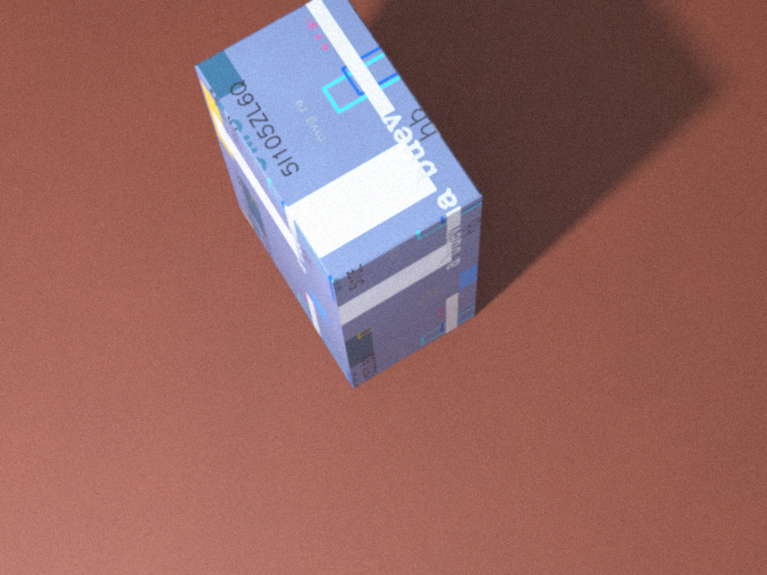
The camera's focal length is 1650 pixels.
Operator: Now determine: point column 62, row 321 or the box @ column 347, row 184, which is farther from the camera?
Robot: My answer is point column 62, row 321.
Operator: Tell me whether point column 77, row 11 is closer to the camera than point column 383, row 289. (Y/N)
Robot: N
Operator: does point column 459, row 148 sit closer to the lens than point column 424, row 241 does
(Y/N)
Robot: N
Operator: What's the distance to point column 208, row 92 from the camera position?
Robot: About 64.3 cm.
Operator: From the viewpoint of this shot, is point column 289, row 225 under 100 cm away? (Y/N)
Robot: Y
